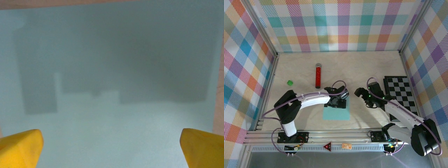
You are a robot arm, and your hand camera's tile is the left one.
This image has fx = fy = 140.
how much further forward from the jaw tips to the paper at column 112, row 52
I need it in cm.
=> 4.0
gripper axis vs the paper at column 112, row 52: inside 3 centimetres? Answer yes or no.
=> no
